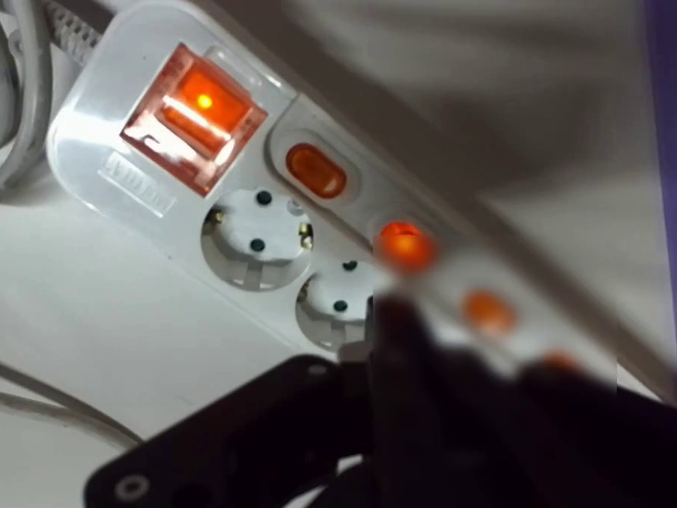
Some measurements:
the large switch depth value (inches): 6.7
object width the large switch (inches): 1.3
